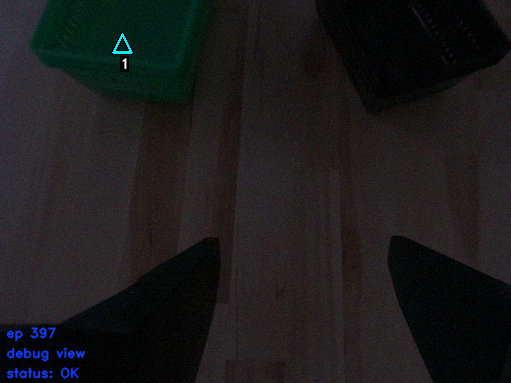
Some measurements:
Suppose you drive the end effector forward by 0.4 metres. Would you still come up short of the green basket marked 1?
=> no
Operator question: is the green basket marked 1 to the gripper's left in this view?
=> yes
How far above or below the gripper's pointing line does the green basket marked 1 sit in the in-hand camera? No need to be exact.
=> up by 0.08 metres
